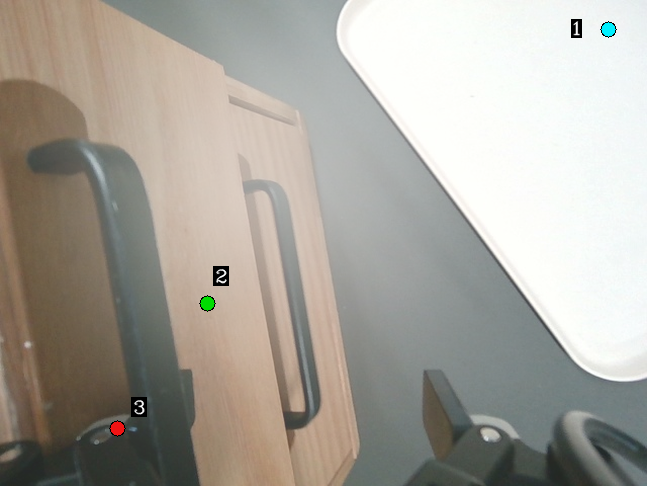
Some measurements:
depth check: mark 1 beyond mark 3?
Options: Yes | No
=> Yes
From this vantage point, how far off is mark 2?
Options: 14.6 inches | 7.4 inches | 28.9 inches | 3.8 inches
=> 7.4 inches
